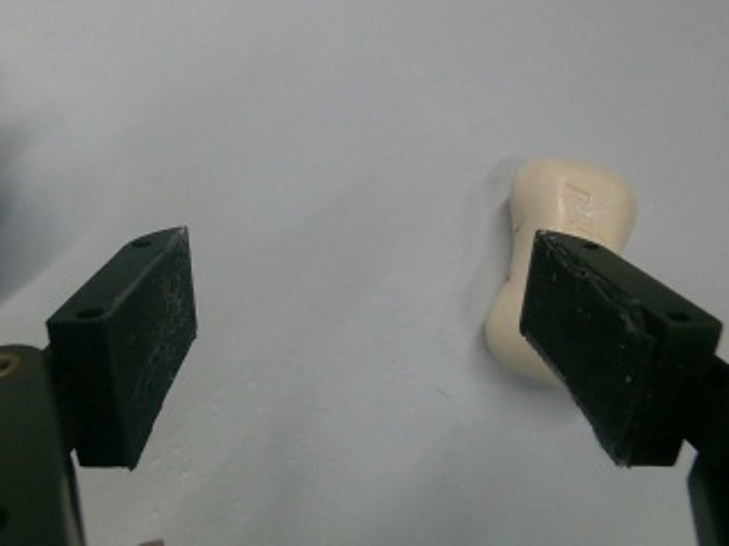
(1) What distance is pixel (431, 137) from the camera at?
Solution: approximately 23.7 cm
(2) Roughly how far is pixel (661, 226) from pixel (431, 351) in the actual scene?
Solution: approximately 12.4 cm
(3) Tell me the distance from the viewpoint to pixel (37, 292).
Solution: approximately 19.5 cm
